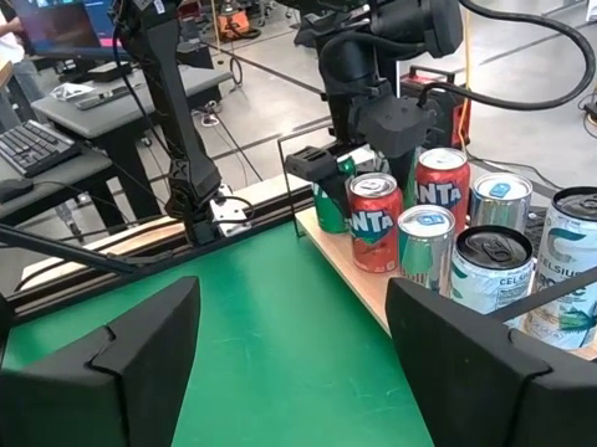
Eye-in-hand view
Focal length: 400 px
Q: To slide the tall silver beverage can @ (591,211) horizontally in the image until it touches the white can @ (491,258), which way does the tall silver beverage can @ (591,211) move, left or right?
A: left
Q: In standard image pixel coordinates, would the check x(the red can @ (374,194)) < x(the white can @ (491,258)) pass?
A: yes
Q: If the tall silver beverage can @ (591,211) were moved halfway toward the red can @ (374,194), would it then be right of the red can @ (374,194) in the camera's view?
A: yes
